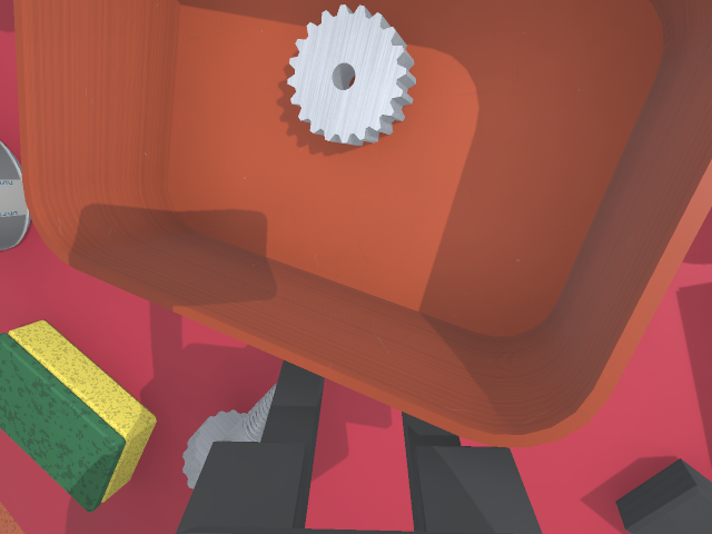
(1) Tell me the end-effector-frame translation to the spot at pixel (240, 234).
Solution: Go 52 mm to the left, 28 mm up and 37 mm forward.
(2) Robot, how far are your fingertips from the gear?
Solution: About 93 mm.
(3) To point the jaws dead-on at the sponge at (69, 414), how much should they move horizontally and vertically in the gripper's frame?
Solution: Slide 150 mm to the left and 67 mm down.
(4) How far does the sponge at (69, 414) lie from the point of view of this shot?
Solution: Somewhere near 200 mm.
